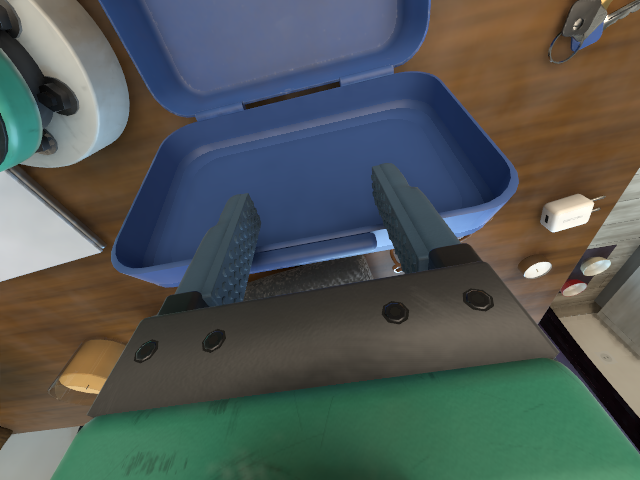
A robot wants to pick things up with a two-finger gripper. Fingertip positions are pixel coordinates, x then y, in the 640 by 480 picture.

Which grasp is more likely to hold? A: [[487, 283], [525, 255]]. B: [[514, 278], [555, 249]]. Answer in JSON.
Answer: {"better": "B", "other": "slips"}

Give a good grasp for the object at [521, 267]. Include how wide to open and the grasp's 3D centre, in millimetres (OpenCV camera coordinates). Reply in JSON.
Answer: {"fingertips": [[513, 274], [552, 253]], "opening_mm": 59, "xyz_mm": [333, 38, 391]}

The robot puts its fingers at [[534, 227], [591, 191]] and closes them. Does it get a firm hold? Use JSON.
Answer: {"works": true}

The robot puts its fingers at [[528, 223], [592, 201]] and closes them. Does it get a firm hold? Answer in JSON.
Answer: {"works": true}

